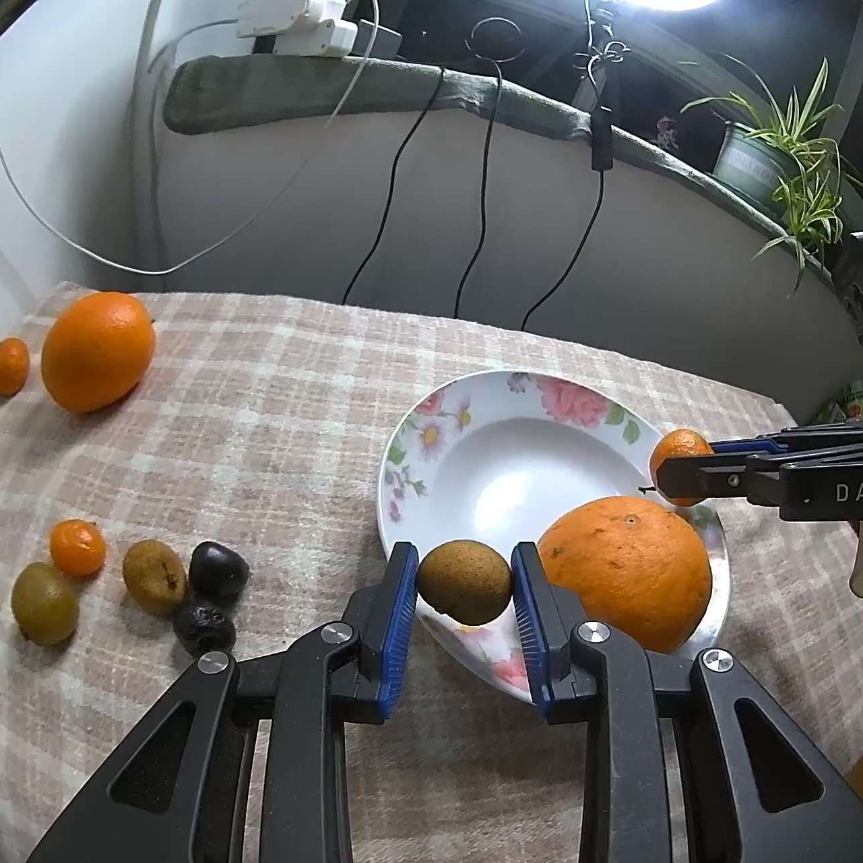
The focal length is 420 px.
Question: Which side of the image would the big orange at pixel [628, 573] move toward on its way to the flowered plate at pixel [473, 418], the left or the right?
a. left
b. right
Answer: a

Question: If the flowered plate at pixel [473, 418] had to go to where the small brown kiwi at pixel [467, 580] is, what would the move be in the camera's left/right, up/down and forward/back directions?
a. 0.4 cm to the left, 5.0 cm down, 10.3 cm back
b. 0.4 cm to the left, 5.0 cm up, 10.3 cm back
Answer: a

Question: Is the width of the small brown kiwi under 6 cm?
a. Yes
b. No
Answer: a

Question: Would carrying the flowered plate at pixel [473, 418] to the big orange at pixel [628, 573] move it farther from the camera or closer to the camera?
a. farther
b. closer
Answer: b

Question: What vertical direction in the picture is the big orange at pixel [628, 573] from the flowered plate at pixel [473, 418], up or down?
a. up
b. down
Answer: b

